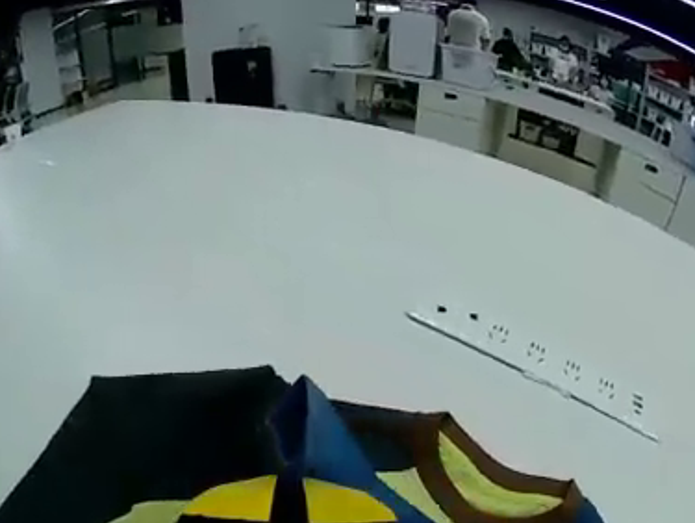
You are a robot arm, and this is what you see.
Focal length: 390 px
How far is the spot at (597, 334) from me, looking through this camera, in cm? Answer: 36.9 cm
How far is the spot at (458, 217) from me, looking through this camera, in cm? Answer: 56.1 cm
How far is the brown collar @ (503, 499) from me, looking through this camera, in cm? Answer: 21.3 cm
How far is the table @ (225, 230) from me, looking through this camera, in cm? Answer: 47.6 cm
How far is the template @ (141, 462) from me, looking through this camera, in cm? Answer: 21.0 cm
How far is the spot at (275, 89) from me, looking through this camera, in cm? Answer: 238.6 cm
